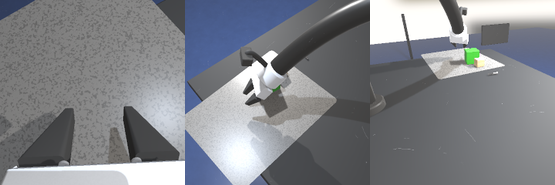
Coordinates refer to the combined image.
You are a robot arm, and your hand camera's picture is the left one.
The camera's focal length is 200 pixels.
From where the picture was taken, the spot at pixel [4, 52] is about 238 millimeters away.
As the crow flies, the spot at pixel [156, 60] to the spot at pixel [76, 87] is 90 millimeters.
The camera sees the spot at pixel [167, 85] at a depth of 197 millimeters.
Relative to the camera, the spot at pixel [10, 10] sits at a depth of 1031 millimeters.
